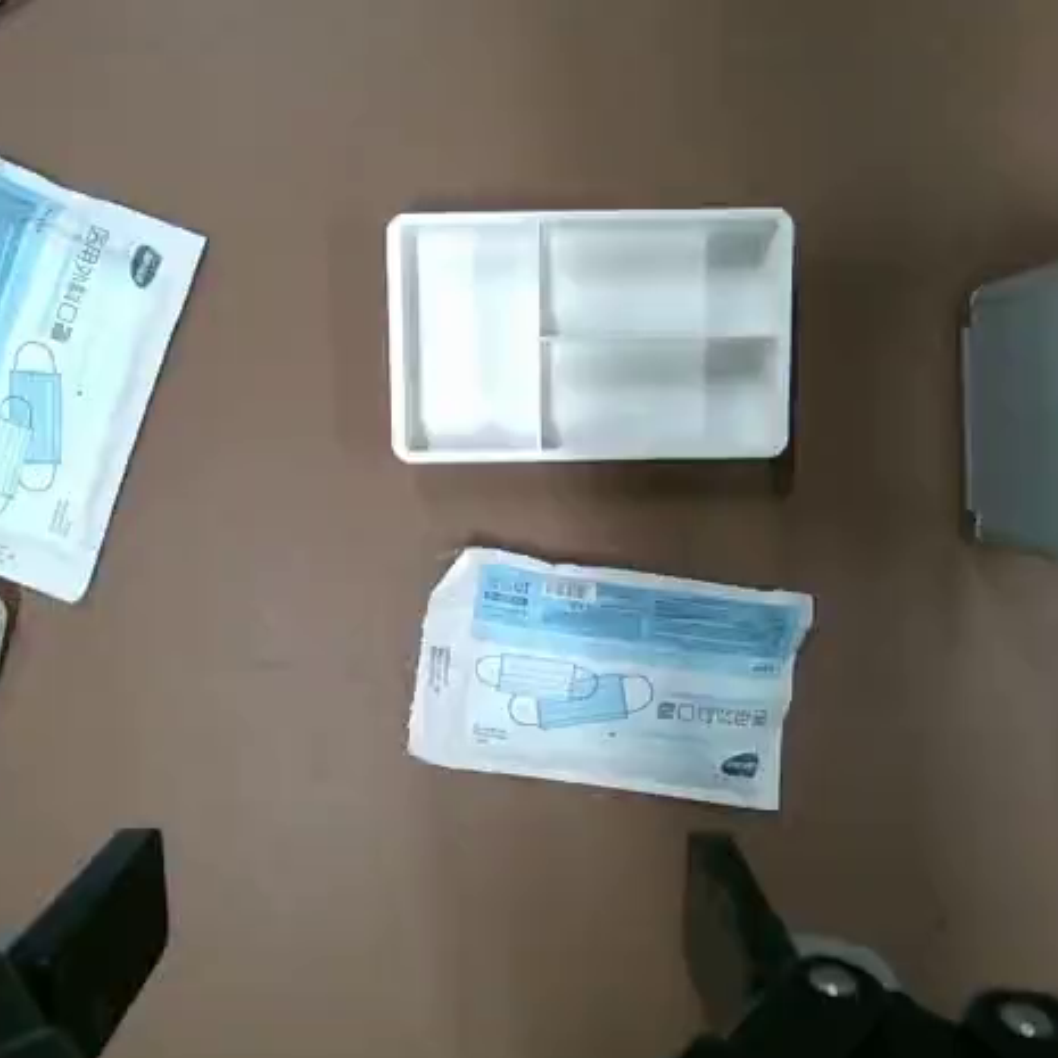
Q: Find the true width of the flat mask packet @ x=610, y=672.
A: The flat mask packet @ x=610, y=672 has a width of 0.143 metres.
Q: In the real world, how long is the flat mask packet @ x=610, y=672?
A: The actual length of the flat mask packet @ x=610, y=672 is close to 0.242 metres.
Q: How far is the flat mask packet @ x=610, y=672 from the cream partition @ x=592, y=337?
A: Straight-line distance, the flat mask packet @ x=610, y=672 to the cream partition @ x=592, y=337: 0.209 metres.
